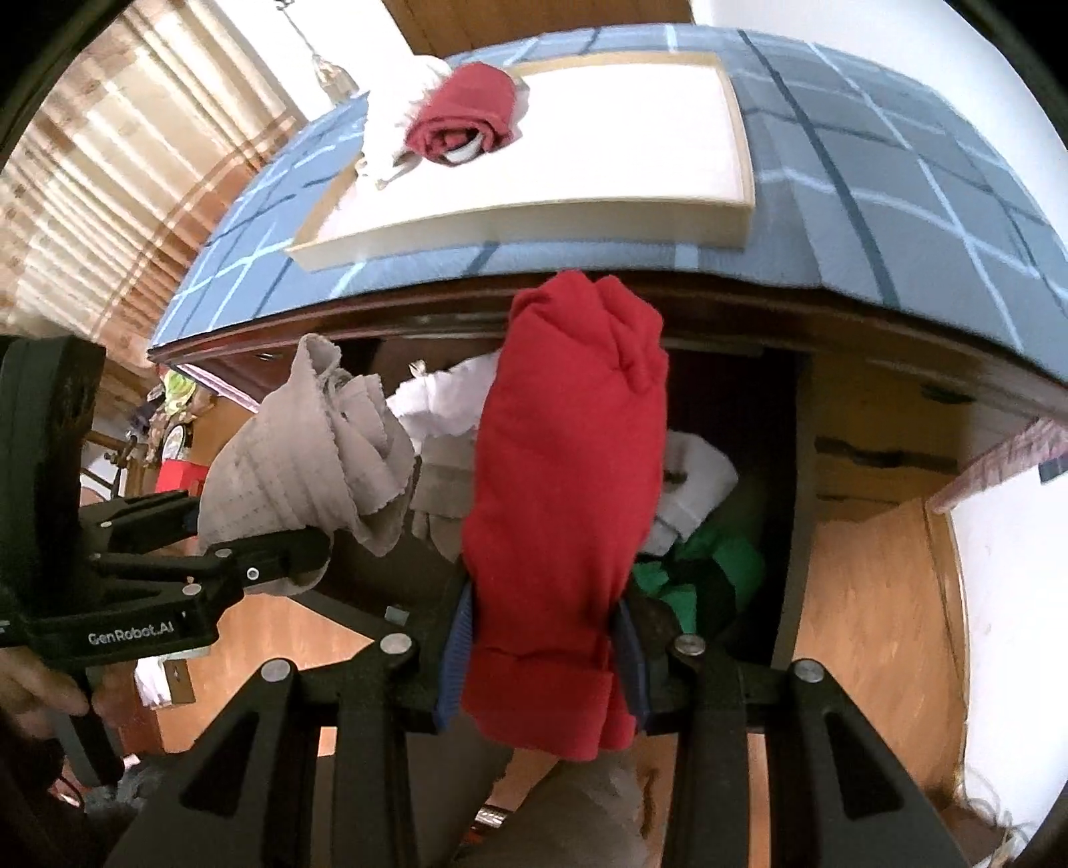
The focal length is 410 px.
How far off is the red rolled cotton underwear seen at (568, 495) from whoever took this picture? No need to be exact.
10 centimetres

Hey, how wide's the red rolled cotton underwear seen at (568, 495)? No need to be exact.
5 centimetres

